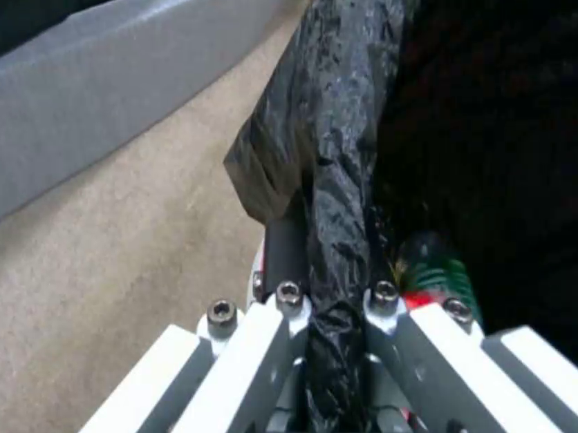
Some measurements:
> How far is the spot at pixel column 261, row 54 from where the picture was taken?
822 millimeters
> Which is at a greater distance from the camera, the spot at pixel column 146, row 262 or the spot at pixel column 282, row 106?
the spot at pixel column 146, row 262
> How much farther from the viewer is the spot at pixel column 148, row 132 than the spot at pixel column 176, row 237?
98 millimeters
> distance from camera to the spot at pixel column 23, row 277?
463 millimeters
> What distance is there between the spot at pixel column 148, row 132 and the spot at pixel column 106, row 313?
284 millimeters
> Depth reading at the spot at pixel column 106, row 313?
459 millimeters
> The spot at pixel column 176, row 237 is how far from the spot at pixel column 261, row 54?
446 millimeters
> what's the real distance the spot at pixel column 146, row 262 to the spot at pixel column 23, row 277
165 millimeters
